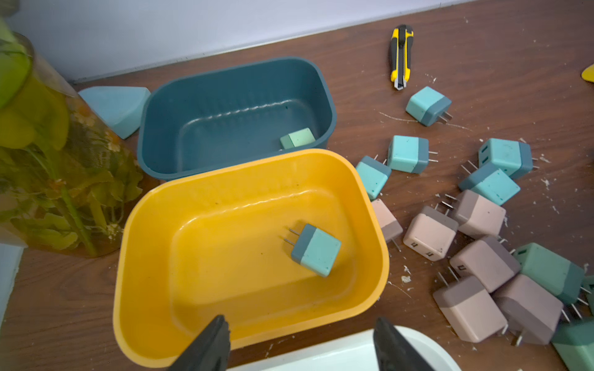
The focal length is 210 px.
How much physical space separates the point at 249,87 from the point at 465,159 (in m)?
0.34

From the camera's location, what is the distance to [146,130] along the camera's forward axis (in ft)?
0.86

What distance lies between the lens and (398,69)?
36.5 centimetres

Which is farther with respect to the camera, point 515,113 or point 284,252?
point 515,113

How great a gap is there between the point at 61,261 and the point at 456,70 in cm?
66.9

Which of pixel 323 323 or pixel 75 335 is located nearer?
pixel 323 323

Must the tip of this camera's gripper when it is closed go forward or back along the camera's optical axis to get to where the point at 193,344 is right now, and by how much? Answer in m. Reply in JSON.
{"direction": "back", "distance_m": 0.020}

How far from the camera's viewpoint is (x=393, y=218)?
0.24 m

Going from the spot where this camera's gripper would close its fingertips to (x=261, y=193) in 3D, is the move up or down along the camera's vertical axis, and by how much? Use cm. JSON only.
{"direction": "up", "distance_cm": 6.0}

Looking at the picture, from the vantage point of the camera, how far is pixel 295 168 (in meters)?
0.25

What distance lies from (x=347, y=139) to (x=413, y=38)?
287mm

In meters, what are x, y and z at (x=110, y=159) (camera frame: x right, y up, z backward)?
(-0.218, 0.046, -0.243)

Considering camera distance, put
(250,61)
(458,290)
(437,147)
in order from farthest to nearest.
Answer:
(250,61) > (437,147) > (458,290)

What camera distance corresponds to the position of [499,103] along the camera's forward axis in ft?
1.11

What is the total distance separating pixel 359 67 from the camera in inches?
15.47

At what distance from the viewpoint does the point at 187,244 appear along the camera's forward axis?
0.860 feet

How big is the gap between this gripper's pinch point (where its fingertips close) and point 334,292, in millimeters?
146

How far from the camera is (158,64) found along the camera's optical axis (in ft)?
1.48

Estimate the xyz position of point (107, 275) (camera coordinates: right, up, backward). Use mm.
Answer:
(-234, -85, -256)

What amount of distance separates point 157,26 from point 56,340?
19.55 inches

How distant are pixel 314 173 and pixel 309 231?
7.1cm

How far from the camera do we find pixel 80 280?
0.26 meters

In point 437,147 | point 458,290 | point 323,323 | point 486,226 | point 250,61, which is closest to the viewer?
point 323,323

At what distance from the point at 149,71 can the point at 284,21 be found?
0.978ft

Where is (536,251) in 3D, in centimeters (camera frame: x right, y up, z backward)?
(24.9, -4.8, -21.6)

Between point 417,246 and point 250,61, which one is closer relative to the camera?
point 417,246

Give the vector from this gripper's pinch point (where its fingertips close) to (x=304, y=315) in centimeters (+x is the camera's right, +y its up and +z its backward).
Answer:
(0.7, -5.5, -11.2)
